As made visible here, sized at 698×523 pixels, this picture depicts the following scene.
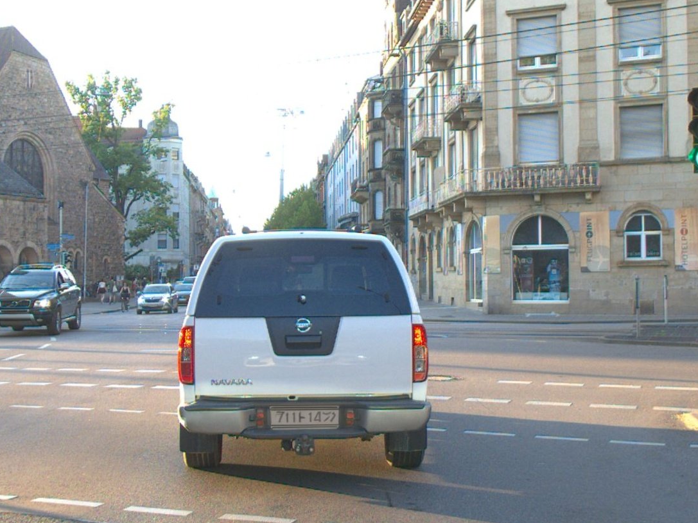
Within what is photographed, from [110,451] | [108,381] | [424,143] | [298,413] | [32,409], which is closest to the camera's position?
[298,413]

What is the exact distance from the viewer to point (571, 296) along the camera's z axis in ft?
134

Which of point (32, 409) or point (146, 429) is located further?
point (32, 409)

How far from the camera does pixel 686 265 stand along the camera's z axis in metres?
39.5

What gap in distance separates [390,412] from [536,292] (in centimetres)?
3573

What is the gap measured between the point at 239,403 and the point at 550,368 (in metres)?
9.24

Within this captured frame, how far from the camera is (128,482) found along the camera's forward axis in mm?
7313

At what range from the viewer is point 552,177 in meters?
40.9

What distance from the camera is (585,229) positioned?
40.7 m

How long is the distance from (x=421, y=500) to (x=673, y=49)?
118ft

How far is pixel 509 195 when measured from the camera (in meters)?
41.8

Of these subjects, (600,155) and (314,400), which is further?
(600,155)

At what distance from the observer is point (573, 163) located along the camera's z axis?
40541 mm

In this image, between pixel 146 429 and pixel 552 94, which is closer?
pixel 146 429

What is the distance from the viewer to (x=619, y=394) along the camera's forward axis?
12402 mm

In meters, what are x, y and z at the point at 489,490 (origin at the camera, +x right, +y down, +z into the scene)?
(0.94, 1.47, 7.01)

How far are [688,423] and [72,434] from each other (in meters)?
5.96

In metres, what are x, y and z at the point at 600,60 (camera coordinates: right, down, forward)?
(9.72, -7.44, 40.70)

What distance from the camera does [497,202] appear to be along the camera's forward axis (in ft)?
138

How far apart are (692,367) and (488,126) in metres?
27.5

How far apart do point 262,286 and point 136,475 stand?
1649 mm

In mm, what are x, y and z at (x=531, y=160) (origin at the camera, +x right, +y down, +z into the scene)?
(7262, -3838, 41751)

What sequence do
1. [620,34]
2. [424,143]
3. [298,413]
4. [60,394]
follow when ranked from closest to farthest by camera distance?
[298,413]
[60,394]
[620,34]
[424,143]
